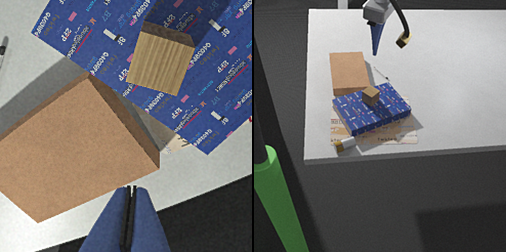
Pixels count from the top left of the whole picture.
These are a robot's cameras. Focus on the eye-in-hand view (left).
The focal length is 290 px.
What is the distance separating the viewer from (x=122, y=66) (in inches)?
10.13

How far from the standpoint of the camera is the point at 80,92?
277mm

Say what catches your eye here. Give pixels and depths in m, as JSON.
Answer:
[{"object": "box", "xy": [69, 151], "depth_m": 0.317}, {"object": "cube", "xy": [161, 58], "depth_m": 0.207}, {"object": "book", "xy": [187, 4], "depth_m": 0.221}]

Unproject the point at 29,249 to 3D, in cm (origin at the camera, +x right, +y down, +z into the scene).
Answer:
(-19.5, 23.5, 50.0)

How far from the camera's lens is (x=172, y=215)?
778mm

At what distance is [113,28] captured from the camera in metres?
0.24

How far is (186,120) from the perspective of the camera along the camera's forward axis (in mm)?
280

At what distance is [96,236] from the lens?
0.08m

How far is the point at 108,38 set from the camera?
0.801 ft

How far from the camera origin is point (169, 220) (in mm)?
769

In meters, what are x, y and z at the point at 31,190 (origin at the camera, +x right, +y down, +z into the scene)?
(-0.128, 0.084, 0.360)
